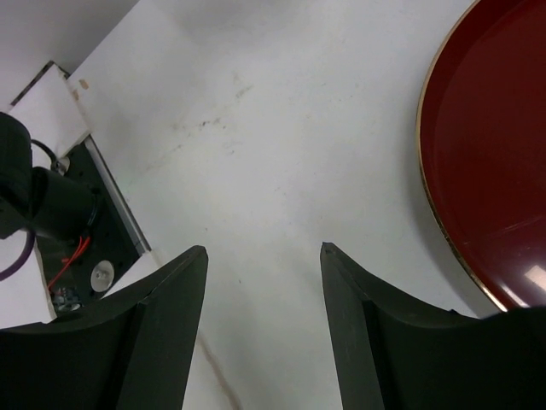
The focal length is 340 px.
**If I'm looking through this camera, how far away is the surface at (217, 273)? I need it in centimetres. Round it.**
27

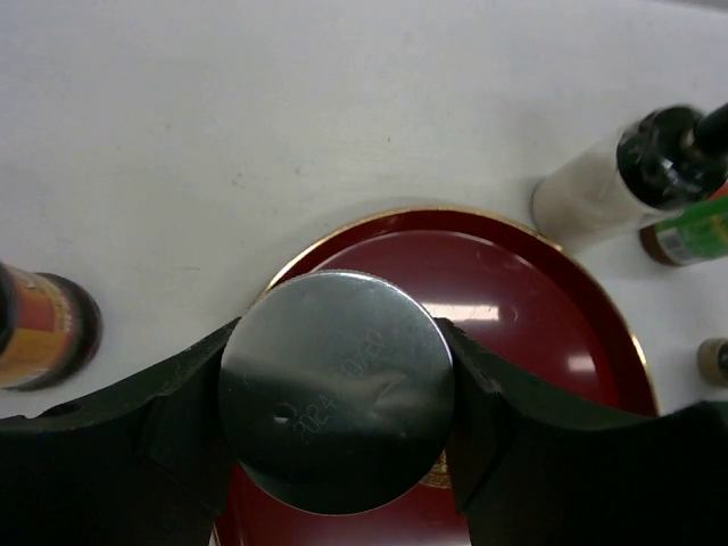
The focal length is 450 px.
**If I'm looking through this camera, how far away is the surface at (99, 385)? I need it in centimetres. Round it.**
26

